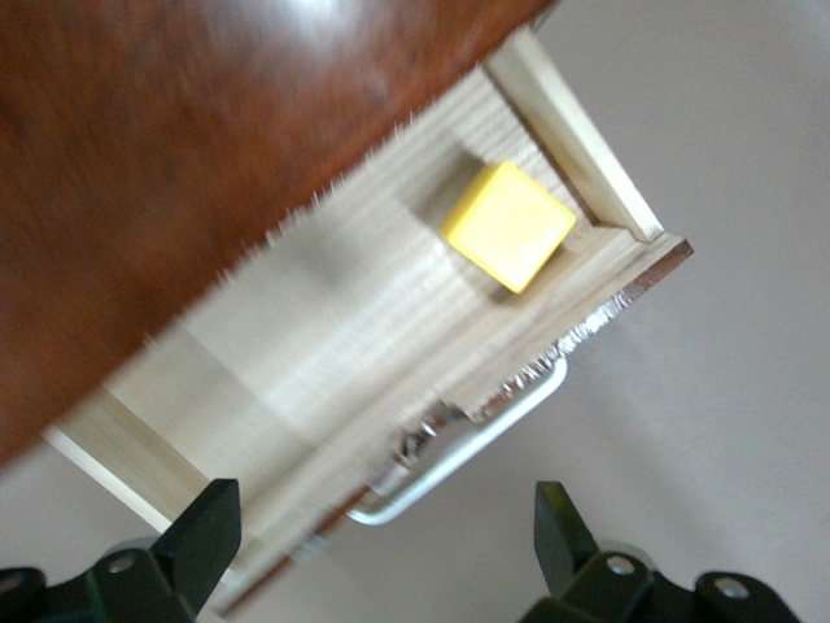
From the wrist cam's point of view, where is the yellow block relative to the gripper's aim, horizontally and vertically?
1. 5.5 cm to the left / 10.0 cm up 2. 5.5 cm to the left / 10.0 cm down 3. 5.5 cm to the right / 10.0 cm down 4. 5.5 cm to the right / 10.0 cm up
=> 4. 5.5 cm to the right / 10.0 cm up
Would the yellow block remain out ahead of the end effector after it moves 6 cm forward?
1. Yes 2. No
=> 1. Yes
